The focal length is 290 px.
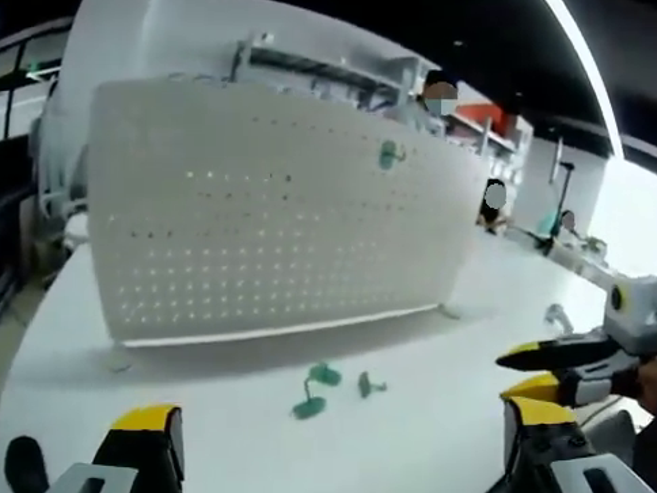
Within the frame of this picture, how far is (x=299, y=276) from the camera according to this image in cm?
44.3

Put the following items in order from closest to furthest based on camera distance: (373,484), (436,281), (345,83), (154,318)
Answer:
(373,484) → (154,318) → (436,281) → (345,83)

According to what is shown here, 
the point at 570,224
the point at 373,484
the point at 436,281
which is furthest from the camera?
the point at 570,224

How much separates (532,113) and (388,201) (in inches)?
194.32

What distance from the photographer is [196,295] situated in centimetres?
37.5

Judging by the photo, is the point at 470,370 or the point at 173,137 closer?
the point at 173,137

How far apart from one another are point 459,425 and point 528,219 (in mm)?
5160

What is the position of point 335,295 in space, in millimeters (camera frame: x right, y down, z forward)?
(13, 84, 492)

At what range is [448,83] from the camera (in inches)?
56.13

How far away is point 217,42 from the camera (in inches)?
80.62

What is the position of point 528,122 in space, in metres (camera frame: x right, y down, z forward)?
(3.501, -2.304, 3.891)

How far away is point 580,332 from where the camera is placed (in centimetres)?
63.0

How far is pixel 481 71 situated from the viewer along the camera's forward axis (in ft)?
9.57

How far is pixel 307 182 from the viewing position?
389 millimetres

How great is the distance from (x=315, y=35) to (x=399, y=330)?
300.9 centimetres

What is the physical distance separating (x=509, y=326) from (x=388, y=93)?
287.4cm

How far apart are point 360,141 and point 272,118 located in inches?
5.29

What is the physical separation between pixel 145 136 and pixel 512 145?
4864 mm

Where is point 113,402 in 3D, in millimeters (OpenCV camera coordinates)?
(-277, 187, 248)

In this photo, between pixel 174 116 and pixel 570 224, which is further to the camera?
pixel 570 224

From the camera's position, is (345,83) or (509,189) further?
(509,189)

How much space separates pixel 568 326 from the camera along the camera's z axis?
0.61 meters

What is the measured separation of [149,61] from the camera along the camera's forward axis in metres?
1.82
